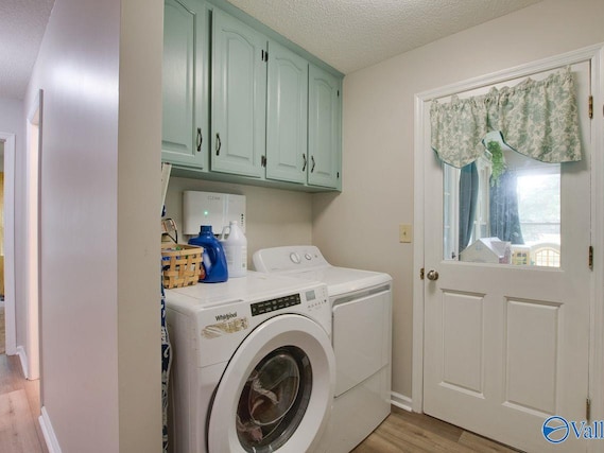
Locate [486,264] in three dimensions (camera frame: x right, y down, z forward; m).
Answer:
(1.05, 0.22, 1.74)

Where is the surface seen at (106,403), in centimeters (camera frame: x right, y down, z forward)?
(-60, 55, 96)

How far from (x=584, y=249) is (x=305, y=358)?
4.65 feet

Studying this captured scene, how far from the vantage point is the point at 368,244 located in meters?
2.21

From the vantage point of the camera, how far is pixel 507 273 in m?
1.66

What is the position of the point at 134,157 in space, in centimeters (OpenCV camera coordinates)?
(-48, -20, 89)

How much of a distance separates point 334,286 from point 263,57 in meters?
1.37

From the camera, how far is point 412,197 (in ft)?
6.52

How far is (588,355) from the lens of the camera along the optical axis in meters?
1.44

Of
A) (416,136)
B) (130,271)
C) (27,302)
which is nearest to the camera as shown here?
(130,271)

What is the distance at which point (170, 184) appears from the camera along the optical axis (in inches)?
69.1

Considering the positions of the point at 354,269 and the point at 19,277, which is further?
the point at 19,277

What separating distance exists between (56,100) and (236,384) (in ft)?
5.46

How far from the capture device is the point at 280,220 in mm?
2330

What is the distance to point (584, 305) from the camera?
145cm

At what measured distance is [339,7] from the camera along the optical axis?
1595 millimetres

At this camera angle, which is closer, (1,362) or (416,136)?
(416,136)

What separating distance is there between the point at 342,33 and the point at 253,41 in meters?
0.53

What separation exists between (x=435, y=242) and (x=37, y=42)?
2.83 metres

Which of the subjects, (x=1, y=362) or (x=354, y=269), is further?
(x=1, y=362)

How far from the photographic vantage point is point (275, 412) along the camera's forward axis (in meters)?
1.30

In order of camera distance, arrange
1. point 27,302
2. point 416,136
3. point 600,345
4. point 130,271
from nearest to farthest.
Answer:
1. point 130,271
2. point 600,345
3. point 416,136
4. point 27,302

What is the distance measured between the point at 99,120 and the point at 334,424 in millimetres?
1629
